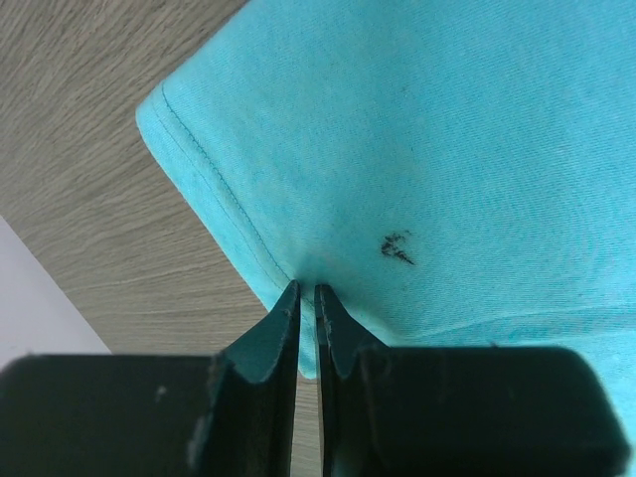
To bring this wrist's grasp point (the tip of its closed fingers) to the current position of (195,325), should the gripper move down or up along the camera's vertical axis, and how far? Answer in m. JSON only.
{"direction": "down", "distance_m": 0.030}

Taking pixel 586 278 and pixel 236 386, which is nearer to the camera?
pixel 236 386

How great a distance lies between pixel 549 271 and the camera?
0.103 meters

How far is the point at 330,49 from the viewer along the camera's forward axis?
99 millimetres

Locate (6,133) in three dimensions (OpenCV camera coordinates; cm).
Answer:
(-16.6, -5.7, 20.5)

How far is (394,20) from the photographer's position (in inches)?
3.50

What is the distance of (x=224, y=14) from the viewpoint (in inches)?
4.36

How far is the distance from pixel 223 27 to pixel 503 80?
0.257ft

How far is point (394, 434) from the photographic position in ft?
0.100

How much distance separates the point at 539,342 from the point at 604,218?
0.144 feet

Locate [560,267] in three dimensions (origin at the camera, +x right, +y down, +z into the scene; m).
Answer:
(0.063, 0.007, 0.101)

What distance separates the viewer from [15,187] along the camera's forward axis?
0.773 ft

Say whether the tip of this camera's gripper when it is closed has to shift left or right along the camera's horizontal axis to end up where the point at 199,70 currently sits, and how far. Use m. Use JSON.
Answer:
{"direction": "left", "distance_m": 0.034}

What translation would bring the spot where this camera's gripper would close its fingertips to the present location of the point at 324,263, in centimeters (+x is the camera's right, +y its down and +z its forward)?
(0.5, -1.0, -1.0)

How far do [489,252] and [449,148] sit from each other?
0.105 ft

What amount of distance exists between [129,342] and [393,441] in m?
0.296

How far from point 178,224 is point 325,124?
9.5 cm

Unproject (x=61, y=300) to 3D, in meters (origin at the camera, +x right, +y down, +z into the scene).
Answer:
(-0.211, 0.049, 0.316)

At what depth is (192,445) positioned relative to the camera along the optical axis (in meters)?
0.030

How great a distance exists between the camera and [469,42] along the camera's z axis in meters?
0.084

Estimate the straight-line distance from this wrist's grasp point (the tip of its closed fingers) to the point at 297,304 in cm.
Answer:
2.8

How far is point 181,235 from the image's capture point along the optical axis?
0.179 m

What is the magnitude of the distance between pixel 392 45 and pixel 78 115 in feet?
0.473

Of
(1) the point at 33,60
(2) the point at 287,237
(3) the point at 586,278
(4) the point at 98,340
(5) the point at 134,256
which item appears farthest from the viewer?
(4) the point at 98,340

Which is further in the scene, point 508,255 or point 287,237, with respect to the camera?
point 287,237

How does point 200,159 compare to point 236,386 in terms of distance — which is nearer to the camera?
point 236,386

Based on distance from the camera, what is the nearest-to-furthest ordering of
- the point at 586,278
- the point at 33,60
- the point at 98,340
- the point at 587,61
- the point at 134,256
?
the point at 587,61 < the point at 586,278 < the point at 33,60 < the point at 134,256 < the point at 98,340
